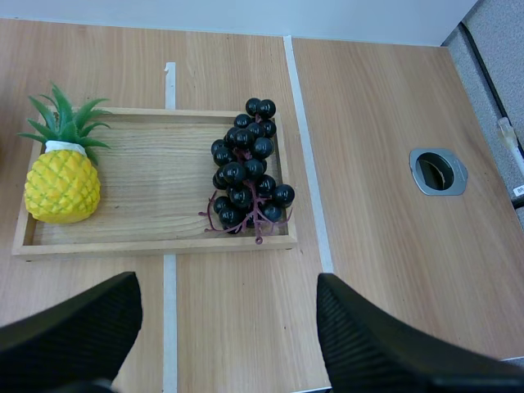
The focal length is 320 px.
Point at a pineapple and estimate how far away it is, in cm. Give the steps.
Position in the image: (62, 183)
Edges: (63, 95), (63, 223)
Span in pixels = 223 - 95 = 128 px
Actual span ≈ 11.7 cm
Depth = focal length · actual span / span in pixels = 320 · 11.7 / 128 = 29.2 cm
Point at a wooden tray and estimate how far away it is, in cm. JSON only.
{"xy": [155, 173], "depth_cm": 34.5}
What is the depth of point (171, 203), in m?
0.336
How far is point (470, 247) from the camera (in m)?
0.385
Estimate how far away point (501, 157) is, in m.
0.436
